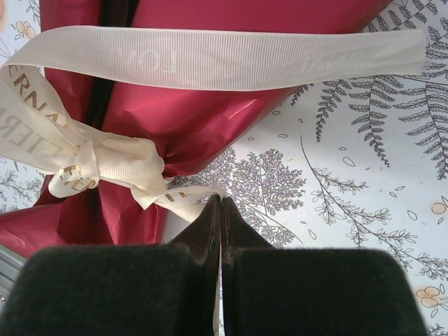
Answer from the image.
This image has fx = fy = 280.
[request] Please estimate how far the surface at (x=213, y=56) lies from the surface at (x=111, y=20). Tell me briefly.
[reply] Roughly 57 millimetres.
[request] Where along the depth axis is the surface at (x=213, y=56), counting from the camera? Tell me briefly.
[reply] That's 116 millimetres.
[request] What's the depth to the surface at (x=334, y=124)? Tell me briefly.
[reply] About 167 millimetres.
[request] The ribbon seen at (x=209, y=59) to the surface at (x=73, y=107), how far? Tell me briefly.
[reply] Just about 75 millimetres.
